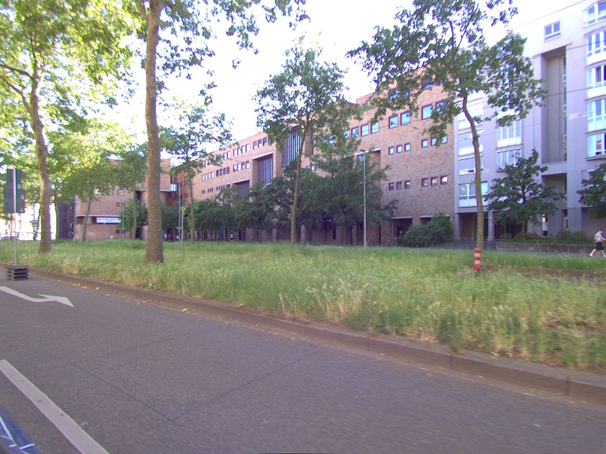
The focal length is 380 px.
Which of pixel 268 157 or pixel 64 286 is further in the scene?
pixel 268 157

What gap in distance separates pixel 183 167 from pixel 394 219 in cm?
2624

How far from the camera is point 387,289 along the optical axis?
21.9 feet

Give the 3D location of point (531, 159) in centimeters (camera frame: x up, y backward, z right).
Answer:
(604, -3495, 2086)

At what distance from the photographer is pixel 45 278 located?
41.7 ft

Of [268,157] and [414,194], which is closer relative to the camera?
[414,194]

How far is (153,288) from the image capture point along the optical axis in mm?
9147

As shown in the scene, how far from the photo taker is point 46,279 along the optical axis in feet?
41.7

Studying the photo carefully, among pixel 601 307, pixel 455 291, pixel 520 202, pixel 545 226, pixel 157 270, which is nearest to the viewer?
pixel 601 307

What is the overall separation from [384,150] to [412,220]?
381 inches

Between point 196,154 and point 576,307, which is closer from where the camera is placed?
point 576,307

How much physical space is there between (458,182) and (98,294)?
125 feet

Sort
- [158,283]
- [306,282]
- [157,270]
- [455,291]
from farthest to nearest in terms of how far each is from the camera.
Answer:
[157,270], [158,283], [306,282], [455,291]

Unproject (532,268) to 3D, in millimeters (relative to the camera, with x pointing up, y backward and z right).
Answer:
(-1386, -13265, 7951)

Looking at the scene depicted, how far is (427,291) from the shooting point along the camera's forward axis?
23.8 ft

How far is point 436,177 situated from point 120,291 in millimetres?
38894

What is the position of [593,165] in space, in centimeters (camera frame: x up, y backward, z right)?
(490, -3126, 2368)

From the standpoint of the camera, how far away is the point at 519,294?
20.9 ft

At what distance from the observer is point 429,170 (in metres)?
43.2

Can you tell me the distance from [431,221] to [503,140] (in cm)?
1083

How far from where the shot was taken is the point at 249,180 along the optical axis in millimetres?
75321

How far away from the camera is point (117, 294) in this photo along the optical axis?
9.06 metres

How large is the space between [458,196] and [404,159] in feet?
27.7
